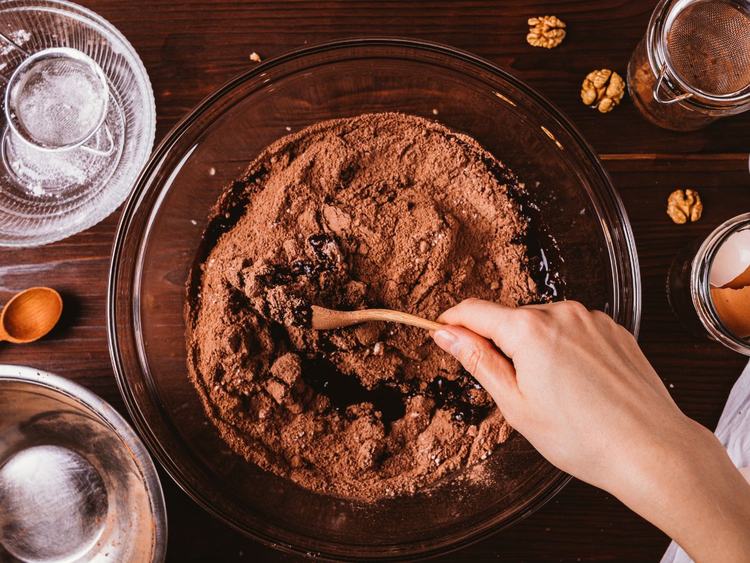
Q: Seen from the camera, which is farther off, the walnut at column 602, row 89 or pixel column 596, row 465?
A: The walnut at column 602, row 89.
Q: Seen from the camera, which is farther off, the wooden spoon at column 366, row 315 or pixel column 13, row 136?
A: Pixel column 13, row 136.
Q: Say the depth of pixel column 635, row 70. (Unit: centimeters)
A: 45.3 cm.
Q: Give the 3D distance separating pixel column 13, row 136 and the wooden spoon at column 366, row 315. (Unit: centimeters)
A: 27.4 cm.
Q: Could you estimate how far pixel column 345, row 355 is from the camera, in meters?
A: 0.423 m.
